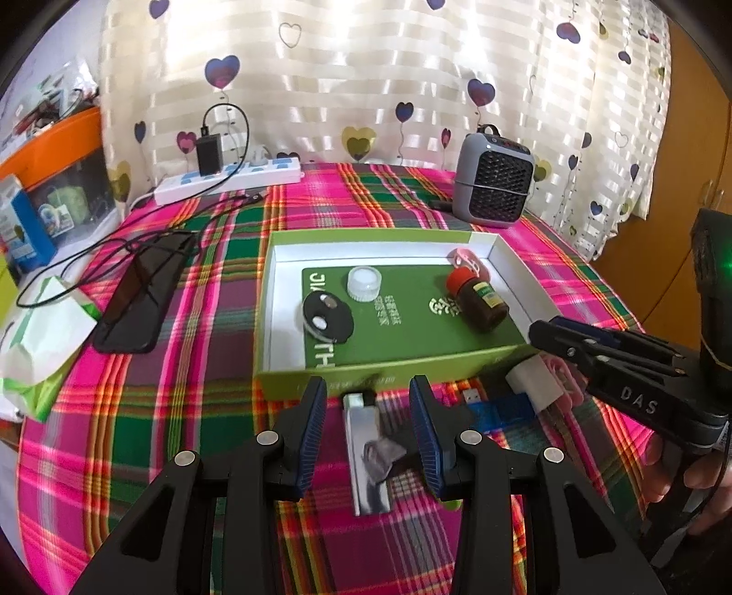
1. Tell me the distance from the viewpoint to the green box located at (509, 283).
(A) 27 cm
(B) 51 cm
(A) 27 cm
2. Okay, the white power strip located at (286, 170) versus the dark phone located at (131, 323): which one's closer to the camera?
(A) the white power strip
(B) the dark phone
(B) the dark phone
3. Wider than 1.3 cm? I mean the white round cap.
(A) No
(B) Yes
(B) Yes
